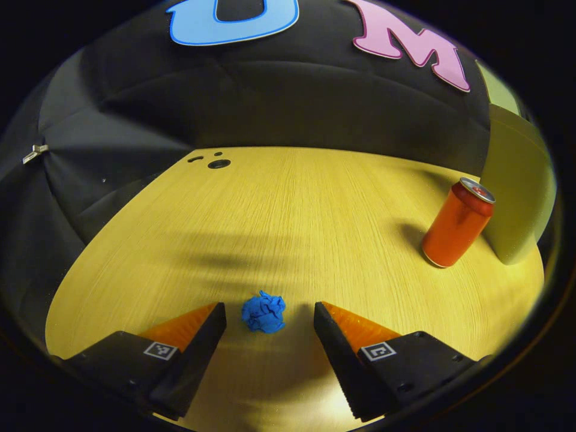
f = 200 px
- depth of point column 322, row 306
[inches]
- 5.2 inches
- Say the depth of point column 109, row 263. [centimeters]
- 16.1 centimeters
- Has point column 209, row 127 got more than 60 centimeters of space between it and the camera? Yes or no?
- no
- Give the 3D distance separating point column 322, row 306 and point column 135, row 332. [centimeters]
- 17.7 centimeters
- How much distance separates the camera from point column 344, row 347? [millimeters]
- 78 millimeters
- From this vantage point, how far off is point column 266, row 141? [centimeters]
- 46.6 centimeters
